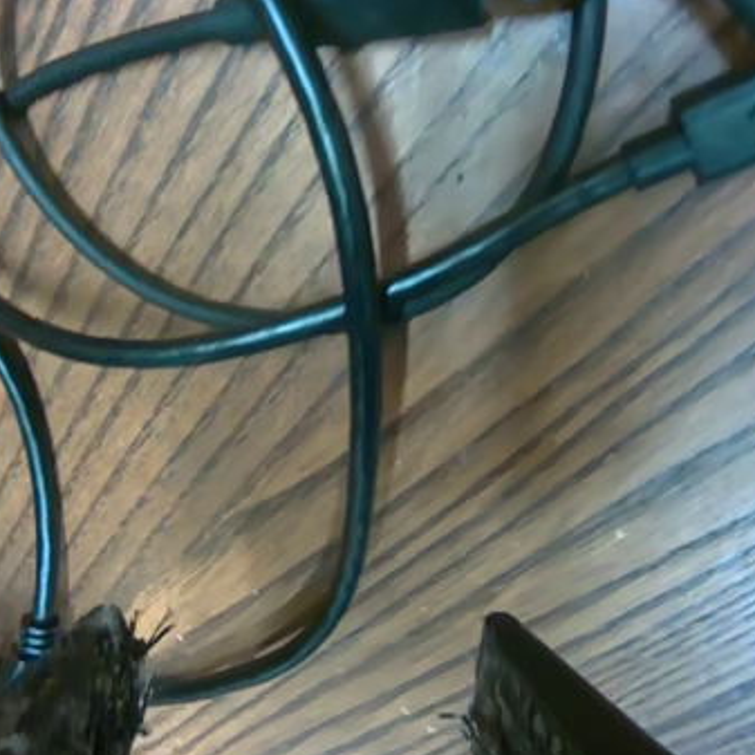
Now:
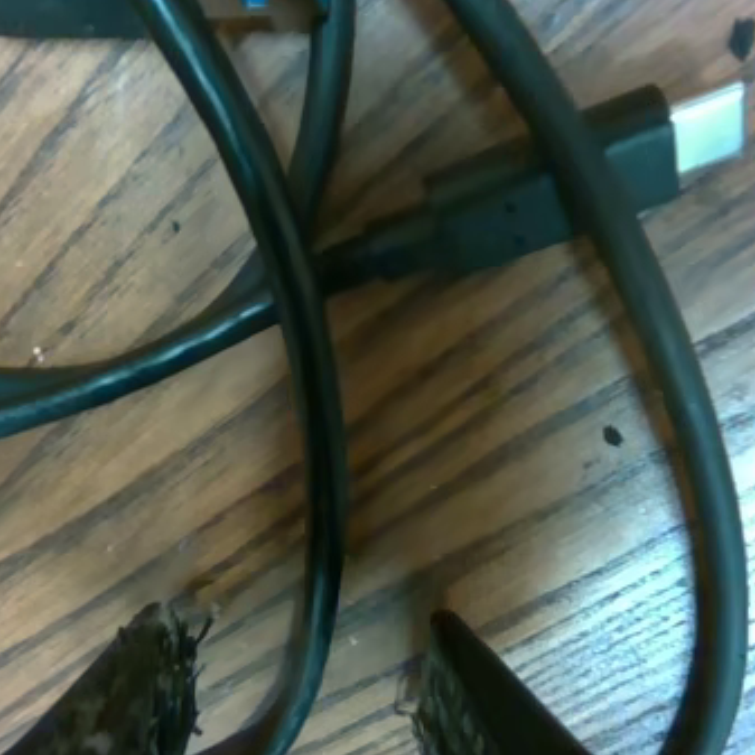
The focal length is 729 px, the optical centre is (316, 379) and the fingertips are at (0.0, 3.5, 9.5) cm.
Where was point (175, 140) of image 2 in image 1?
[459, 107]
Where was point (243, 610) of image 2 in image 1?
[516, 511]
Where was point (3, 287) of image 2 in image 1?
[315, 244]
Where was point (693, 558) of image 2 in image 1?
out of view
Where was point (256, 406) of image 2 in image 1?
[528, 325]
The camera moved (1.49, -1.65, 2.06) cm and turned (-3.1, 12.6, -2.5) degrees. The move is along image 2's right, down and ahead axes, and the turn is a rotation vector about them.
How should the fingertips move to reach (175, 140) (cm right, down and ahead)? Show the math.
Same point in image 1: (459, 107)
Lens distortion: small
Without the rotation = (459, 107) rotated by (3.1, -12.6, 2.5) degrees = (311, 70)
Shift in x = 311 − 175 = 136 px
Pixels from centre = 311 − 316 = -5 px
Depth = (focal length × move right − pixels from centre × move ahead) / shift = (729 × 1.49 − (-5) × 2.06) / 136 = (1086.21 − (-10.3)) / 136 = 1096.51 / 136 = 8.1 cm
Right of the camera = (x − centre x) × depth / focal length = (175 − 316) × 8.1 / 729 = -1.6 cm
Down from the camera = (y − centre y) × depth / focal length = (140 − 379) × 8.1 / 729 = -2.7 cm
Offset = (right, down, depth) − fingertips = (-1.6, -2.7, 8.1) − (0.0, 3.5, 9.5) = (-1.6, -6.2, -1.4) cm
Would closing now pinch that exact spot? no
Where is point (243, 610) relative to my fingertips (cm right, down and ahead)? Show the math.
Same point in image 1: (516, 511)
Lens distortion: small
Without the rotation = (516, 511) rotated by (3.1, -12.6, 2.5) degrees = (345, 472)
Shift in y = 472 − 610 = -138 px
Pixels from centre = 472 − 379 = 93 px
Depth = (focal length × move down − pixels from centre × move ahead) / shift = (729 × (-1.65) − 93 × 2.06) / (-138) = (-1202.85 − 191.58) / (-138) = -1394.43 / (-138) = 10.1 cm
Right of the camera = (x − centre x) × depth / focal length = (243 − 316) × 10.1 / 729 = -1.0 cm
Down from the camera = (y − centre y) × depth / focal length = (610 − 379) × 10.1 / 729 = 3.2 cm
Offset = (right, down, depth) − fingertips = (-1.0, 3.2, 10.1) − (0.0, 3.5, 9.5) = (-1.0, -0.3, 0.6) cm
Would closing now pinch that exact spot? maybe
